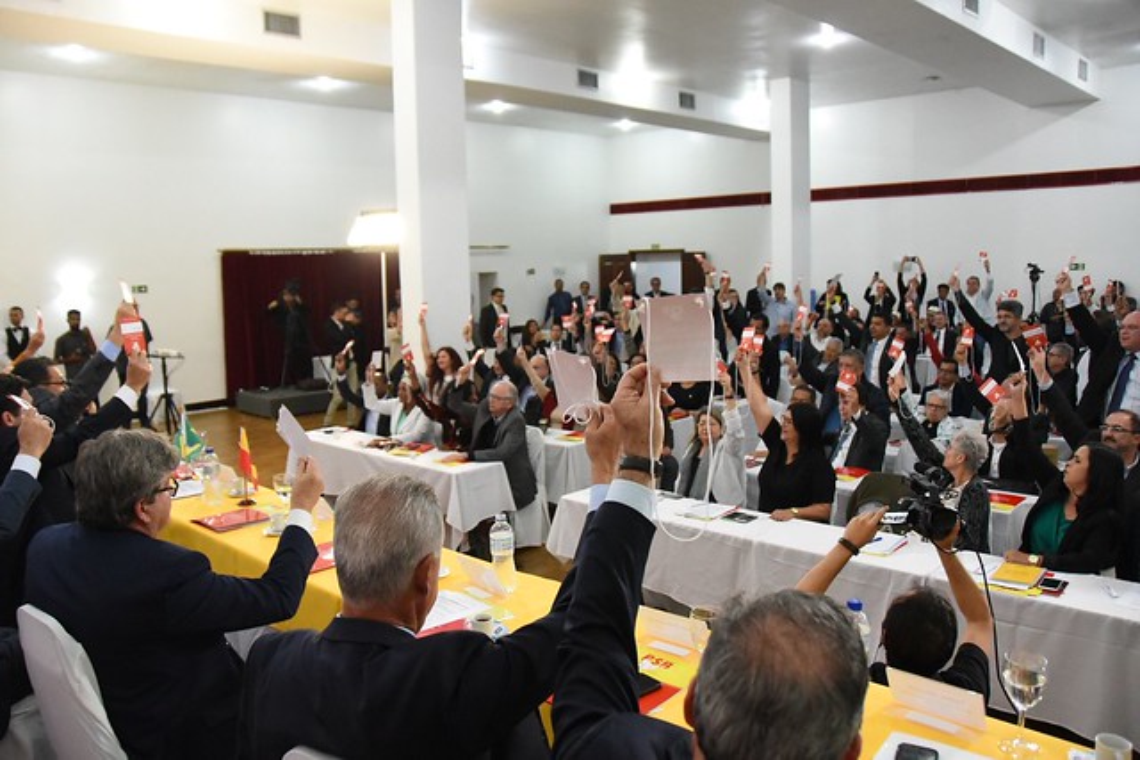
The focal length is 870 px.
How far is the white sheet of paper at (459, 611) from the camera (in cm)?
284.9
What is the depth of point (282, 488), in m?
4.36
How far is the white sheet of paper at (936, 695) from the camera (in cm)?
208.6
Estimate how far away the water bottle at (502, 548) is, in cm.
304.1
